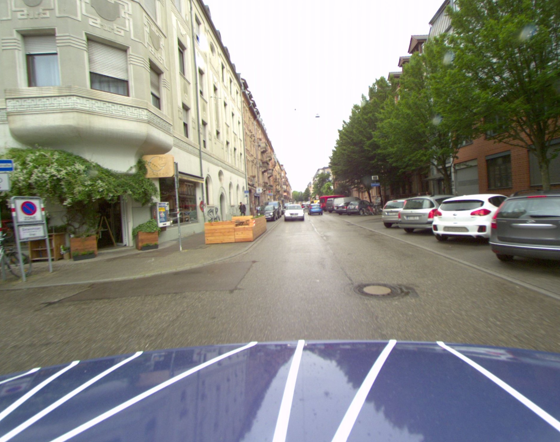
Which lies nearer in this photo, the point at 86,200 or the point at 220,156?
the point at 86,200

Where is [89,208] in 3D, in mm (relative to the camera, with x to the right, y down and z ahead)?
(-6401, -443, 9746)

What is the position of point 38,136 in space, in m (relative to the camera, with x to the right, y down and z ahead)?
(-7.37, -2.64, 8.84)

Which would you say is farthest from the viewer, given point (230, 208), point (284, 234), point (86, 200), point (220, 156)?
point (230, 208)

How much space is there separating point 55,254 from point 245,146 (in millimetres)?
25007

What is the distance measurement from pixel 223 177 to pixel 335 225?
10.1 metres

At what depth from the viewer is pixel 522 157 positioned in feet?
49.9

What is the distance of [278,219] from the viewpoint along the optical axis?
26.7 m

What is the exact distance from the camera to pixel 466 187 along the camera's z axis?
70.1 ft

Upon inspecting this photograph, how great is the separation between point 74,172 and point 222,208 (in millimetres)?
14156

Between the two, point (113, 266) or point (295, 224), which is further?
point (295, 224)

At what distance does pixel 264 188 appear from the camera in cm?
4760

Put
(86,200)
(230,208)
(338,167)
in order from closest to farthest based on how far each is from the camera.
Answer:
(86,200) → (230,208) → (338,167)

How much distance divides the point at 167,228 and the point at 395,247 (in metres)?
9.28

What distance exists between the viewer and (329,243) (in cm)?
1096

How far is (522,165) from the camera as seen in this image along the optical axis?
15306mm

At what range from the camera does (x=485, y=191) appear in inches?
743

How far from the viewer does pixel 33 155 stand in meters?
9.01

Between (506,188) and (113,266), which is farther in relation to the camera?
(506,188)

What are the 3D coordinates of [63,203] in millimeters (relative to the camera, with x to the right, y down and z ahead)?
(-6530, -553, 8821)

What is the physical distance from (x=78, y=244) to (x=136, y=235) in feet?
5.67

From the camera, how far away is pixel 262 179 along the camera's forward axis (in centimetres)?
4598

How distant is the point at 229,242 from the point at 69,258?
5.03 metres
